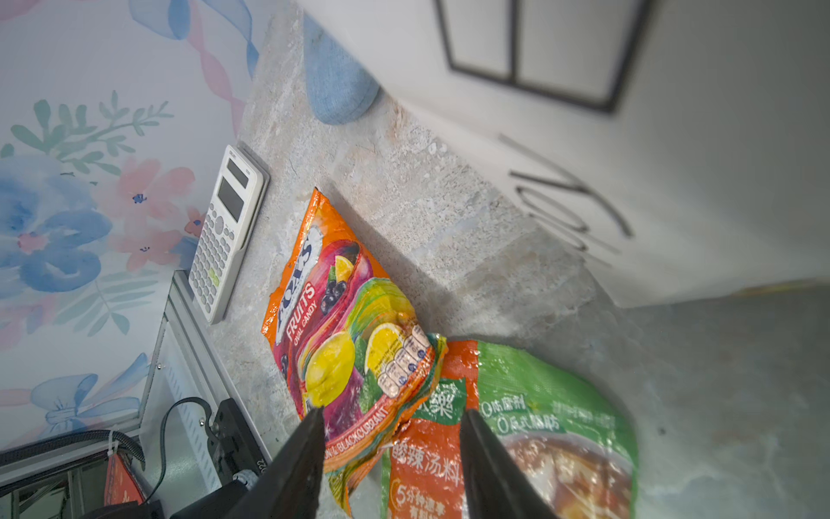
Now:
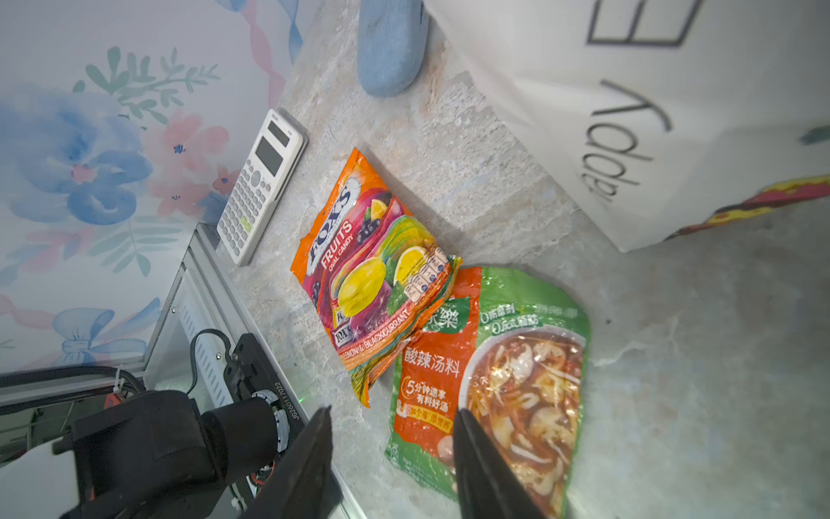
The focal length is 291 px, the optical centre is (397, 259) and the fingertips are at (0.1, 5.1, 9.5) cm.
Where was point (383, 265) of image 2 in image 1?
[352, 344]
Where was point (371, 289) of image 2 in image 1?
[341, 374]
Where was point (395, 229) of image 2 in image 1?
[363, 296]
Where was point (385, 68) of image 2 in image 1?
[335, 92]
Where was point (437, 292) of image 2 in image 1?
[420, 384]
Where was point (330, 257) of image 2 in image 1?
[294, 327]
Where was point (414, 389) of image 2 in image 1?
[405, 498]
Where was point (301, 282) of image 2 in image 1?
[272, 349]
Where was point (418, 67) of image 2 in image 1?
[377, 84]
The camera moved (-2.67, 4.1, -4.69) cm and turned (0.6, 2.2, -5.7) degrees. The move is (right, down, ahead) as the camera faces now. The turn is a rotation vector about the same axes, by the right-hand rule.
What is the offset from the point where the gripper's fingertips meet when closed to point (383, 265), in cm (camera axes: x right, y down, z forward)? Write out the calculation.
Match in image 1: (352, 344)
Lens distortion: small
With the camera's turn undone = (352, 344) rotated by (-0.6, -2.2, 5.7) degrees = (332, 342)
Disparity in y = 342 − 265 = 77 px
Pixels from centre = 342 − 259 = 83 px
Depth = (focal length × move down − pixels from centre × move ahead) / disparity = (291 × 4.1 − 83 × (-4.69)) / 77 = (1193.1 − (-389.27)) / 77 = 1582.37 / 77 = 20.6 cm
Right of the camera = (x − centre x) × depth / focal length = (383 − 397) × 20.6 / 291 = -1.0 cm
Down from the camera = (y − centre y) × depth / focal length = (265 − 259) × 20.6 / 291 = 0.4 cm
From the fingertips = (right, down, depth) − fingertips = (-1.0, 0.4, 20.6) − (0.1, 5.1, 9.5) = (-1.1, -4.7, 11.1) cm
Between the fingers? no
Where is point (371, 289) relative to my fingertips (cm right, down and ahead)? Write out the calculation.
Match in image 1: (341, 374)
Lens distortion: small
With the camera's turn undone = (341, 374) rotated by (-0.6, -2.2, 5.7) degrees = (318, 372)
Disparity in y = 372 − 289 = 83 px
Pixels from centre = 372 − 259 = 113 px
Depth = (focal length × move down − pixels from centre × move ahead) / disparity = (291 × 4.1 − 113 × (-4.69)) / 83 = (1193.1 − (-529.97)) / 83 = 1723.07 / 83 = 20.8 cm
Right of the camera ≈ -1.8 cm
Down from the camera ≈ 1.9 cm
From the fingertips = (right, down, depth) − fingertips = (-1.8, 1.9, 20.8) − (0.1, 5.1, 9.5) = (-1.9, -3.2, 11.3) cm
Between the fingers? no
